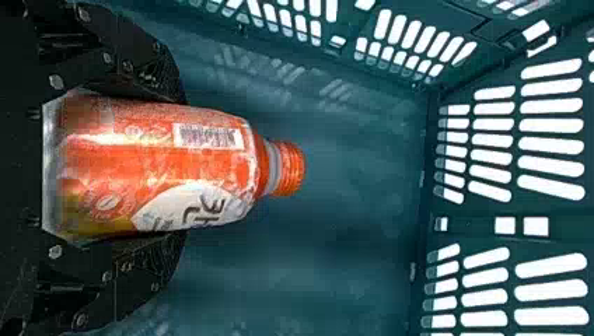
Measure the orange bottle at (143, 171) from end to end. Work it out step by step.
True size ≈ 12.9 cm
Edges: (52, 163), (299, 186)
Size in the image = √((299 - 52)² + (186 - 163)²) = 248 px
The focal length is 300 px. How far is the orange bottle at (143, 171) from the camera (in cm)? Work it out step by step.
Depth = focal length × true size / size in the image = 300 × 12.9 / 248 = 15.6 cm
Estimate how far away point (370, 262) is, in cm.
27.8
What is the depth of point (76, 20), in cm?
10.9
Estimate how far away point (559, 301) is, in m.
0.170
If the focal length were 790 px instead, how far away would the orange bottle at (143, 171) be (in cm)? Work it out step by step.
Depth = focal length × true size / size in the image = 790 × 12.9 / 248 = 41.1 cm
